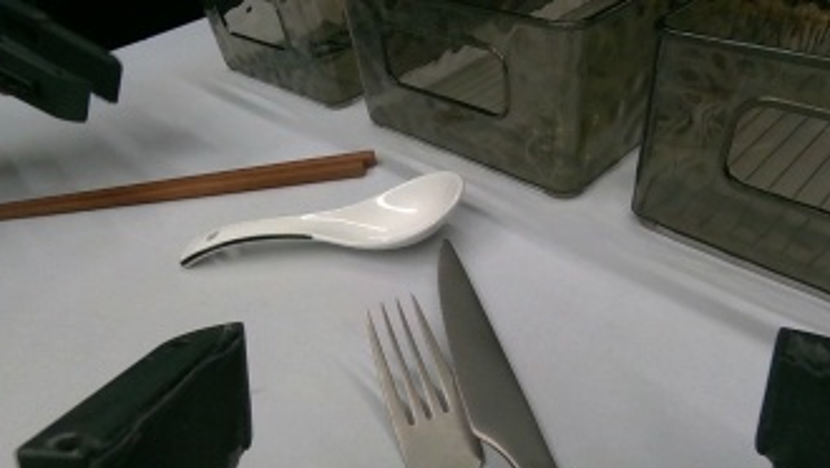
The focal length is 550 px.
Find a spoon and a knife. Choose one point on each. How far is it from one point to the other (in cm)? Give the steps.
Spoon: at (391, 220), depth ≈ 23.3 cm
Knife: at (504, 426), depth ≈ 16.6 cm
Gap across the image ≈ 8.3 cm
Depth gap = 23.3 − 16.6 = 6.7 cm
Straight-line distance = √(gap across the image² + depth gap²) = √(8.3² + 6.7²) = 10.7 cm
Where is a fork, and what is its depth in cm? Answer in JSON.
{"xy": [431, 423], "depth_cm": 17.1}
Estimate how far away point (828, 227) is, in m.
0.176
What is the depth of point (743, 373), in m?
0.171
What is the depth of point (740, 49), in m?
0.163
